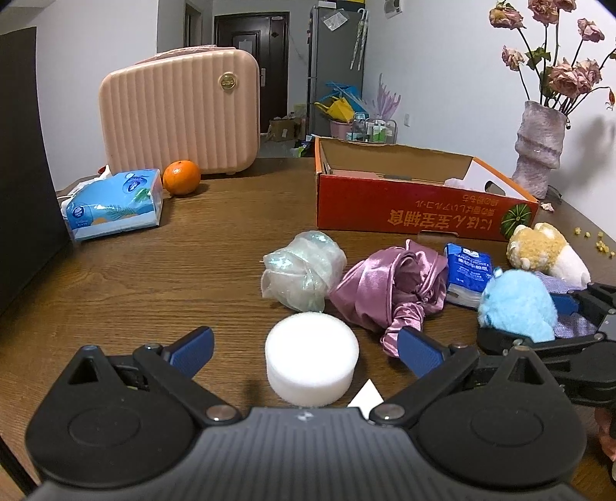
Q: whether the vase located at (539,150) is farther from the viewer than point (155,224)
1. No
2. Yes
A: 2
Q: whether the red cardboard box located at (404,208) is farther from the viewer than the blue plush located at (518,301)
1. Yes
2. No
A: 1
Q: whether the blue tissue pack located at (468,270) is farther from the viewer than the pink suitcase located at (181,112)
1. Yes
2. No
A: 2
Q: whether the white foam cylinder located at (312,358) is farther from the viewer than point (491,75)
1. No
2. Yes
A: 1
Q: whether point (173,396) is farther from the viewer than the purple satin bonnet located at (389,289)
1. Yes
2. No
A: 2
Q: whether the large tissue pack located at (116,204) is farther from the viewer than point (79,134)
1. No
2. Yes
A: 1
